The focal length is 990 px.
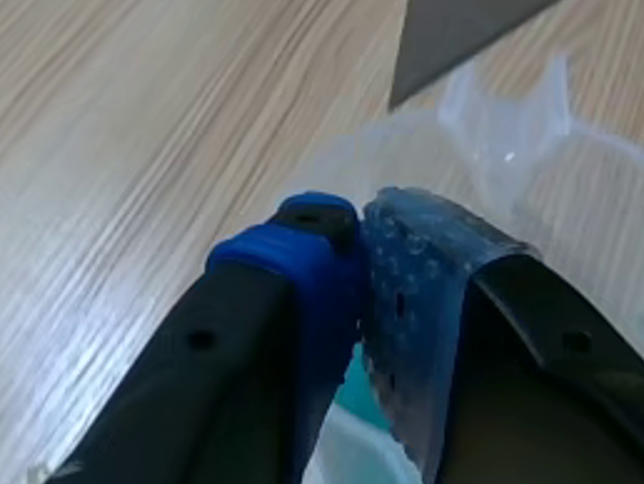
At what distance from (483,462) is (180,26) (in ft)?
1.028

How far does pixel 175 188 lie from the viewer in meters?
0.326

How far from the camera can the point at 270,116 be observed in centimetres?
34.4

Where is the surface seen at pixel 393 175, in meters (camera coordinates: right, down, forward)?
(0.016, -0.015, 0.228)

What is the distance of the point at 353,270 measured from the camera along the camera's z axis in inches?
4.06

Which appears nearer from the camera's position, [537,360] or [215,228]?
[537,360]

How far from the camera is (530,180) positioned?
232 millimetres

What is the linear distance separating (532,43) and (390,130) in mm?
160

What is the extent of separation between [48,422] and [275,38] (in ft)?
0.560

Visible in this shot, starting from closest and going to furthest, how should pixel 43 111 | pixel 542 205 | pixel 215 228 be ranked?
pixel 542 205
pixel 215 228
pixel 43 111

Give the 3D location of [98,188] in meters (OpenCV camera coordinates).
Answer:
(-0.075, -0.018, 0.327)

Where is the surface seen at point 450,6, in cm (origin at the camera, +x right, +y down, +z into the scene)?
(1.8, -3.4, 14.1)

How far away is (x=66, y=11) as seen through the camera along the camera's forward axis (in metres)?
0.386

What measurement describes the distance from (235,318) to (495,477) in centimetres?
2.7

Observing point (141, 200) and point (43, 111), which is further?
point (43, 111)

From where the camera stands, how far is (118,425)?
72mm

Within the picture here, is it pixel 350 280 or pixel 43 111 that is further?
pixel 43 111

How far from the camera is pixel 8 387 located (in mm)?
281

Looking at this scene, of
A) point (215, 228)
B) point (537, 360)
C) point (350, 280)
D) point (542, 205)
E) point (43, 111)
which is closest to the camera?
point (537, 360)

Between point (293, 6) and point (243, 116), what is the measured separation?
0.205ft

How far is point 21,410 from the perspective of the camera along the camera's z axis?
0.276 meters

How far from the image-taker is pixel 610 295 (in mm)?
228

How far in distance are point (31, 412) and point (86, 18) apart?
17.4 cm
